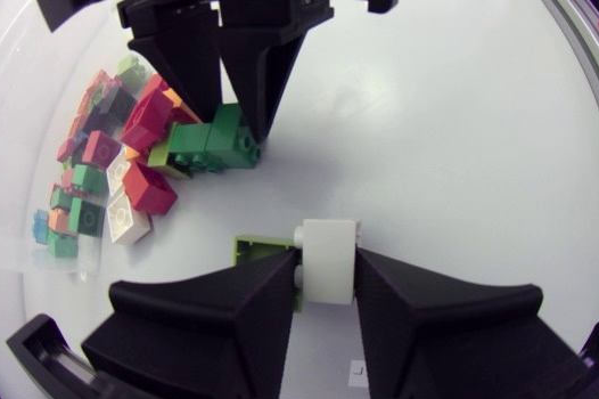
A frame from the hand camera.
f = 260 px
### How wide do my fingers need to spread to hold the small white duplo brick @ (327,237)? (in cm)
Approximately 1.8 centimetres

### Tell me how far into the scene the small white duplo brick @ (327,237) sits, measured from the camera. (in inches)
Approximately 3.6 inches

